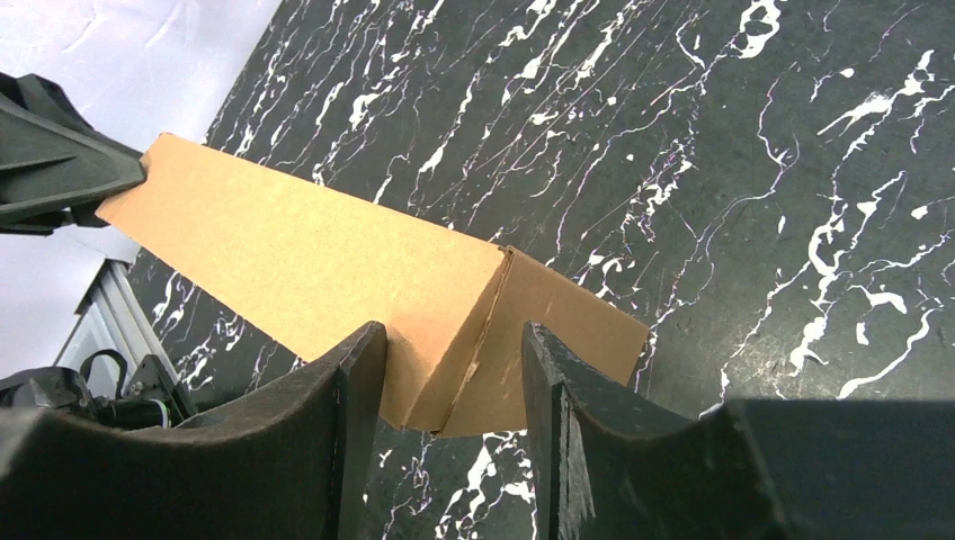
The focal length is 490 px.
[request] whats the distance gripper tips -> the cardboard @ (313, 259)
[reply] 2.6 in
